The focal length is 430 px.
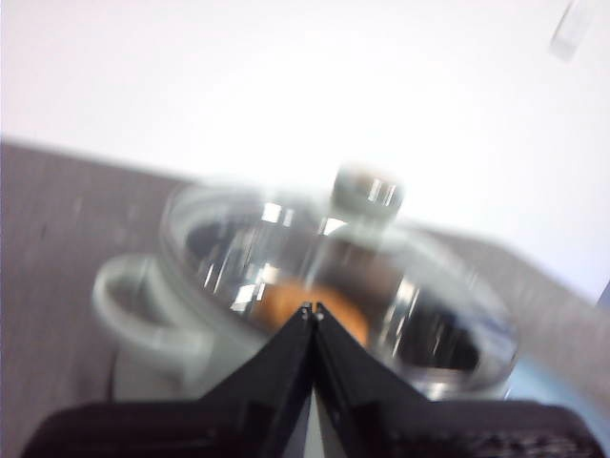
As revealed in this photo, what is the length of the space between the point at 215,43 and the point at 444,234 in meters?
0.656

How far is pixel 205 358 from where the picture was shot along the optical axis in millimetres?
188

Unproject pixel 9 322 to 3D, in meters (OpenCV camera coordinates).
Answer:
(-0.225, 0.069, 0.322)

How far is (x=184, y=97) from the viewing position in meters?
0.716

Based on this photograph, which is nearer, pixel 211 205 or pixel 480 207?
pixel 211 205

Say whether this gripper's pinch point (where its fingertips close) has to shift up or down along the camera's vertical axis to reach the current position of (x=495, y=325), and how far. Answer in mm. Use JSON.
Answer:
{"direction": "down", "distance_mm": 40}

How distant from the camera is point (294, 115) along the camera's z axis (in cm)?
79.9

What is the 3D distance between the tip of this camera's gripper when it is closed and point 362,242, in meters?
0.136

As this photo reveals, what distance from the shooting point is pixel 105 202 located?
0.566m

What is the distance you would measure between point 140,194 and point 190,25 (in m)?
0.273

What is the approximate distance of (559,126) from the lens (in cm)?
103.6

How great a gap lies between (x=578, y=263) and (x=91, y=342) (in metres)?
1.409

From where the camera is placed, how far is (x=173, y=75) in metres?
0.695

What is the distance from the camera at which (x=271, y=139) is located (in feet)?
2.647

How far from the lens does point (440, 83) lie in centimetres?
87.4

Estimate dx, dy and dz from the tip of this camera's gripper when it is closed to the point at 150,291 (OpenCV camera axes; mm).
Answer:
(-79, 3, 80)

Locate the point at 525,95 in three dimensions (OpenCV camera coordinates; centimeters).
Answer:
(47.2, -29.6, 96.3)

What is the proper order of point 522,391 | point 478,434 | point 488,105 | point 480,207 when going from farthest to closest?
point 480,207
point 488,105
point 522,391
point 478,434

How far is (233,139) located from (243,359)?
2.121 ft

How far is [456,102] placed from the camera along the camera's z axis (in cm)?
90.7

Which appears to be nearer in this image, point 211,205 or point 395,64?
point 211,205

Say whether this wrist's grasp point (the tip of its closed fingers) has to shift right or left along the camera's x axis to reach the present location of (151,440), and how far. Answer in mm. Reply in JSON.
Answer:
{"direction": "left", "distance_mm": 19}

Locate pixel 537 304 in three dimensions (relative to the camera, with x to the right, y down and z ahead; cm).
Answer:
(40.6, 13.6, 78.6)

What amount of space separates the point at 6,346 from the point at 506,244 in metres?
1.125

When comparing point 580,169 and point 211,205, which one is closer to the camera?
point 211,205

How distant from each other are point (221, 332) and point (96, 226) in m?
0.381

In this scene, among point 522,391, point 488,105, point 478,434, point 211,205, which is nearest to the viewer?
point 478,434
